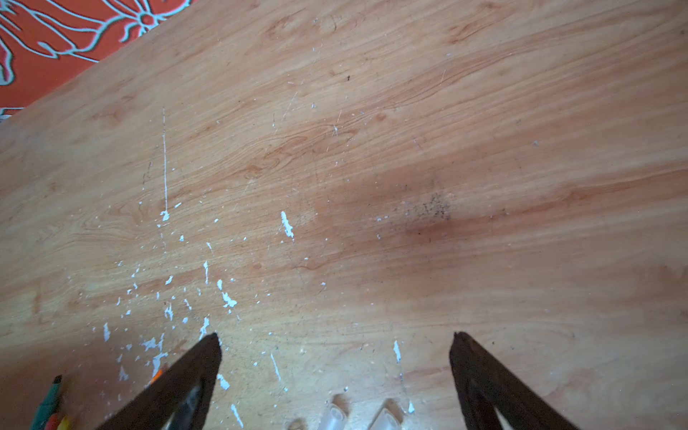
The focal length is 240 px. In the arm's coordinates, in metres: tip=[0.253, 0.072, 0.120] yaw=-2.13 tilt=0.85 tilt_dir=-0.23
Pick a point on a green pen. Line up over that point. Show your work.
Green pen: pixel (53, 390)
Going straight down, the gripper lands at: (381, 320)
Gap right in the image ≈ -0.374 m
Gap up in the image ≈ -0.075 m
Image right, in the arm's axes = (cos(yaw), sin(yaw)) = (cos(-2.13), sin(-2.13)) = (-0.531, -0.848)
Image up, in the arm's axes = (-sin(yaw), cos(yaw)) = (0.848, -0.531)
Move = gap right * image right + gap up * image up = -0.374 * (-0.531, -0.848) + (-0.075) * (0.848, -0.531) = (0.135, 0.357) m
Goal = tip + move = (0.253, 0.072) + (0.135, 0.357) = (0.388, 0.429) m
Distance to move = sqrt(0.135^2 + 0.357^2) = 0.382 m
Lined up before moving (within 0.02 m)? 0.382 >= 0.02, so no
